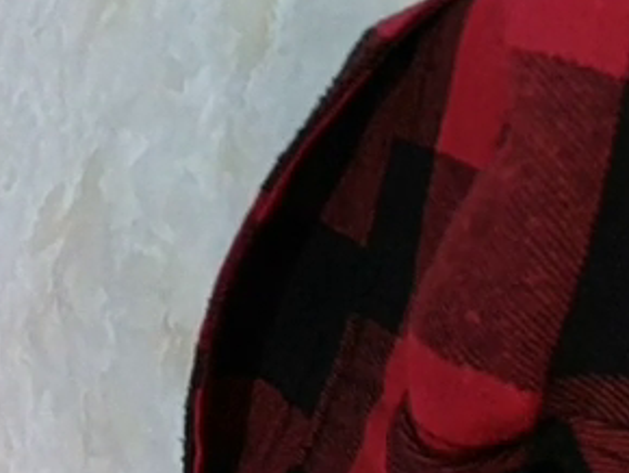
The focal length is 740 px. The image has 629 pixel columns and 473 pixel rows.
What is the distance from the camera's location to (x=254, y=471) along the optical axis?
16.6 centimetres

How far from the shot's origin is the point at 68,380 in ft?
0.756

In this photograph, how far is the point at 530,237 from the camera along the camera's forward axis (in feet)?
0.271

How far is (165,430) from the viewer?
0.668 ft

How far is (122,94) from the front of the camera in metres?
0.218

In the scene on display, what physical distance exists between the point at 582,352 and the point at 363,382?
70 millimetres

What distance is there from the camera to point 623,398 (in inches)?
3.44

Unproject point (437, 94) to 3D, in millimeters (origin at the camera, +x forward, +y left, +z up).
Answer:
(141, -24, 28)

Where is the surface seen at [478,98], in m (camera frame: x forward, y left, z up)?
(0.132, -0.030, 0.025)

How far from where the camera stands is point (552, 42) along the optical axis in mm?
78

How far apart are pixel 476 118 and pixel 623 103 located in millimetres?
56

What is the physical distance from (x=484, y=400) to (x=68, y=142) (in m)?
0.185

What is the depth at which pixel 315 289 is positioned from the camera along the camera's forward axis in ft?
0.532

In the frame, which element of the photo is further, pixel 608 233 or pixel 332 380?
pixel 332 380

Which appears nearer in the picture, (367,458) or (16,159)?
(367,458)

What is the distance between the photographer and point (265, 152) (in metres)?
0.184

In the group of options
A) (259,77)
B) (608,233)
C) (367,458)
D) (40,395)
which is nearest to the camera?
(608,233)

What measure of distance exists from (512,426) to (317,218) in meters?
0.082

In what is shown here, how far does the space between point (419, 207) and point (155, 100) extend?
100mm

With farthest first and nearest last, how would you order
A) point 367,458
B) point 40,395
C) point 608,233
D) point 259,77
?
1. point 40,395
2. point 259,77
3. point 367,458
4. point 608,233

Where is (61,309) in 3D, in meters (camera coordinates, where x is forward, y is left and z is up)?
(0.233, 0.083, -0.024)

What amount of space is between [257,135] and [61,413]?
0.119 m

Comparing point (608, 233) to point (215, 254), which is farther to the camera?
point (215, 254)
